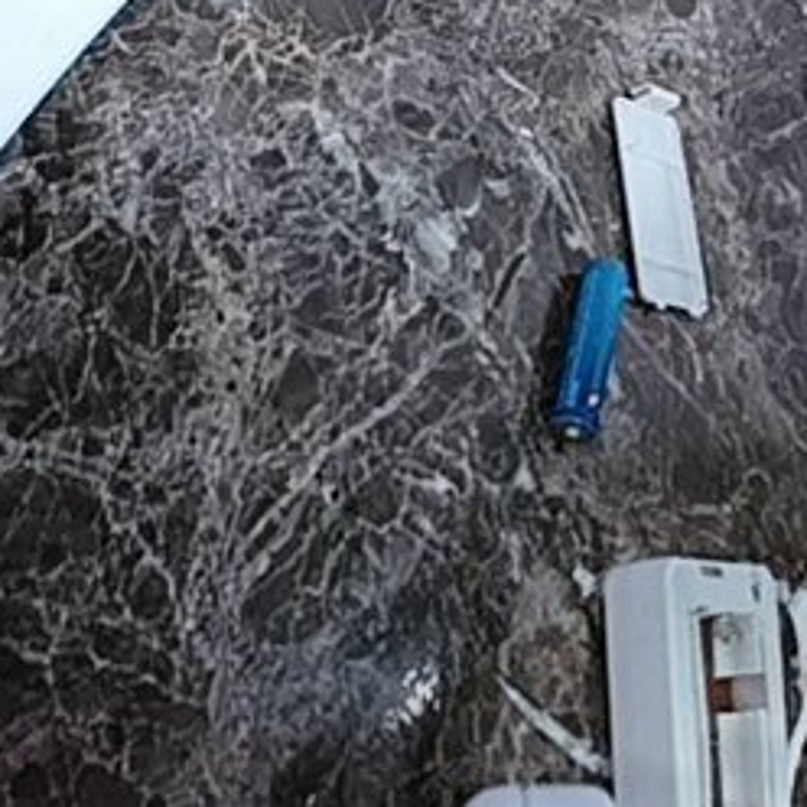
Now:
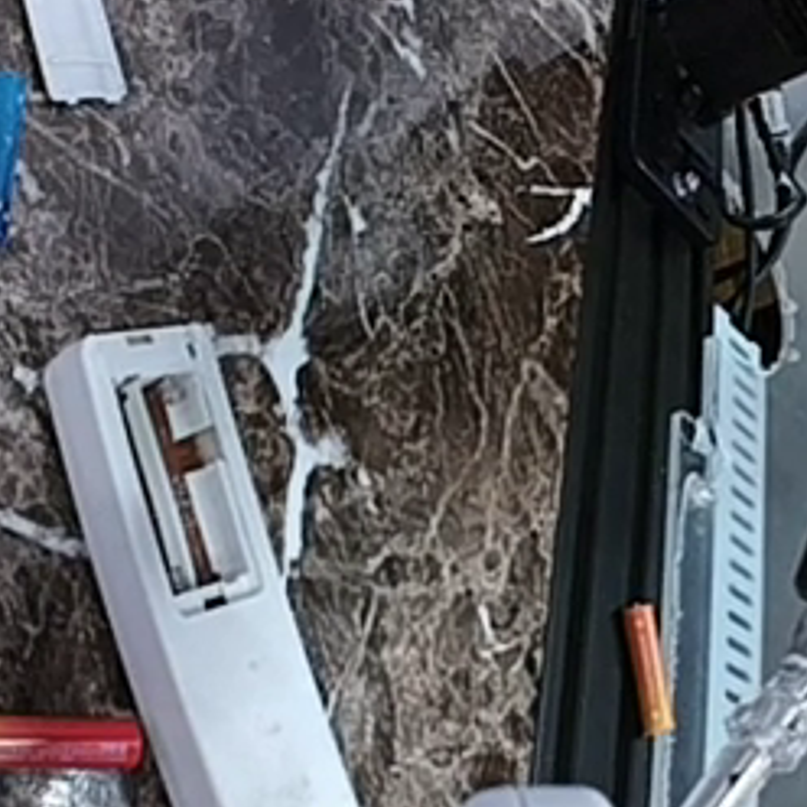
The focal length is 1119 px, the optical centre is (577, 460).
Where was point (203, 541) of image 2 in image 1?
[721, 785]
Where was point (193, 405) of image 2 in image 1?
[746, 647]
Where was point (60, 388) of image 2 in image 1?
[625, 602]
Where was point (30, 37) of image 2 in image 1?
[627, 229]
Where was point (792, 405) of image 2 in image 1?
out of view
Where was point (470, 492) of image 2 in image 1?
out of view
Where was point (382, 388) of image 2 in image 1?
out of view
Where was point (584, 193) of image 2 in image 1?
out of view
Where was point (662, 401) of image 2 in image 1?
out of view
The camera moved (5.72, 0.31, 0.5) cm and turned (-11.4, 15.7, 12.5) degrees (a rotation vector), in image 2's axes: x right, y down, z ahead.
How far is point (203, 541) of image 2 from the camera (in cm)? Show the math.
In image 1: (721, 785)
Lens distortion: too large to triangulate
Estimated depth ≈ 22.7 cm
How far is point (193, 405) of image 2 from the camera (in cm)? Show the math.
In image 1: (746, 647)
Lens distortion: too large to triangulate
Estimated depth ≈ 23.2 cm
